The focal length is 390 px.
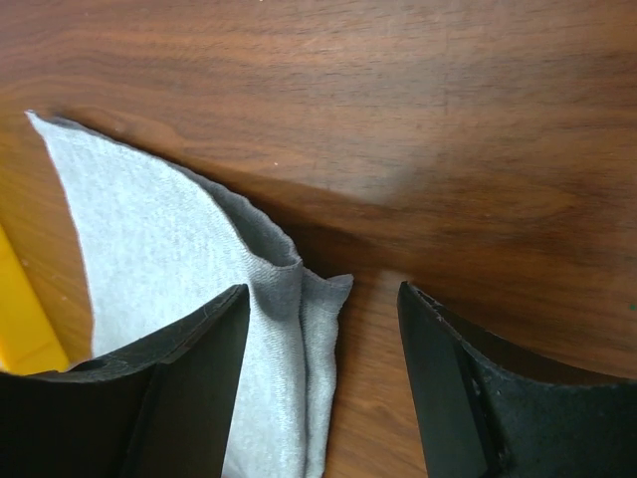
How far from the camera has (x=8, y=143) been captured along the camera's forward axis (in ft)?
1.106

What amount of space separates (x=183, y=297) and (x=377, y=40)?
19.5 centimetres

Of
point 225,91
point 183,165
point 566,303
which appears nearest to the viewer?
point 566,303

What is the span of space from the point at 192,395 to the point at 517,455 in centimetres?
6.5

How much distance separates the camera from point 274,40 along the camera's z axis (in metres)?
0.142

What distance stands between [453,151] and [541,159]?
0.025 m

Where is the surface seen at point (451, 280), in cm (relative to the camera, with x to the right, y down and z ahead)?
(4.4, 1.2, 13.9)

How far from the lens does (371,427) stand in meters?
0.199

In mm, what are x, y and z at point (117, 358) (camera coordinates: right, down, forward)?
(-42, 23, 78)

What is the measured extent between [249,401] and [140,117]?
17.7cm

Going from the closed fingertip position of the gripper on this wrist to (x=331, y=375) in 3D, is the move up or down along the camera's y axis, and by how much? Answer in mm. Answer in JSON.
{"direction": "down", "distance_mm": 42}

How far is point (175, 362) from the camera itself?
0.254ft

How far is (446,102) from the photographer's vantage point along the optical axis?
0.381 feet

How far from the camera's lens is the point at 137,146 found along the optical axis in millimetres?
221

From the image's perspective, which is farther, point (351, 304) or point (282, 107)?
point (351, 304)

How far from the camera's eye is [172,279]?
0.251 meters

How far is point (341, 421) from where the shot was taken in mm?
212

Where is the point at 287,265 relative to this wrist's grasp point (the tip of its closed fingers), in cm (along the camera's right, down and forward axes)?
(-1.4, -1.0, 0.8)

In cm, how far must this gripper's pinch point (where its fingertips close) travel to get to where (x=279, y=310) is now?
2.0

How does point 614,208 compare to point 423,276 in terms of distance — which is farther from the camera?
point 423,276

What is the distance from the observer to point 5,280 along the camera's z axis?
0.455 metres

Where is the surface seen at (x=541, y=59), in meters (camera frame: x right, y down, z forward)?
(0.055, -0.047, 0.099)

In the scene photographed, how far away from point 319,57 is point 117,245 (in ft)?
0.716

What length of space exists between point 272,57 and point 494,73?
0.080m

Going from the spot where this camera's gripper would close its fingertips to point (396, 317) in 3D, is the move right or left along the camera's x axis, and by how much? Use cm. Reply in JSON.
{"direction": "right", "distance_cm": 3.0}

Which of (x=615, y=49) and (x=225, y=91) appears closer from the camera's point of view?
(x=615, y=49)

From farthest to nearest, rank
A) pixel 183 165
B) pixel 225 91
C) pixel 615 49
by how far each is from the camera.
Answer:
1. pixel 183 165
2. pixel 225 91
3. pixel 615 49
